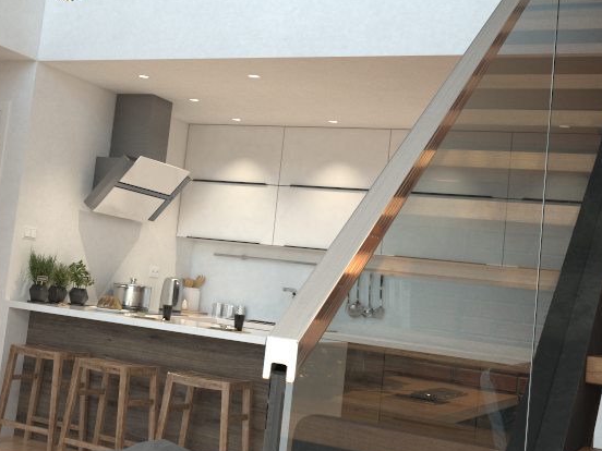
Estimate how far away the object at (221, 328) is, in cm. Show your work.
Opposite edges: (197, 325), (250, 330)
True span ≈ 30.3 cm
Span in the image = sqrt((250 - 197)^2 + (330 - 325)^2) = 53 px
Focal length ≈ 970 px
Distance = focal length * true span / span in the image = 970 * 30.3 / 53 = 554.5 cm
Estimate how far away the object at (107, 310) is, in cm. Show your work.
Opposite edges: (86, 308), (127, 312)
True span ≈ 26.0 cm
Span in the image = sqrt((127 - 86)^2 + (312 - 308)^2) = 41 px
Distance = focal length * true span / span in the image = 970 * 26.0 / 41 = 615.1 cm
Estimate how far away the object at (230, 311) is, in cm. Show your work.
Opposite edges: (211, 310), (245, 313)
True span ≈ 28.0 cm
Span in the image = sqrt((245 - 211)^2 + (313 - 310)^2) = 34 px
Distance = focal length * true span / span in the image = 970 * 28.0 / 34 = 798.8 cm
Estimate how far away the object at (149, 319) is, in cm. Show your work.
Opposite edges: (124, 315), (174, 321)
True span ≈ 29.9 cm
Span in the image = sqrt((174 - 124)^2 + (321 - 315)^2) = 50 px
Distance = focal length * true span / span in the image = 970 * 29.9 / 50 = 580.1 cm
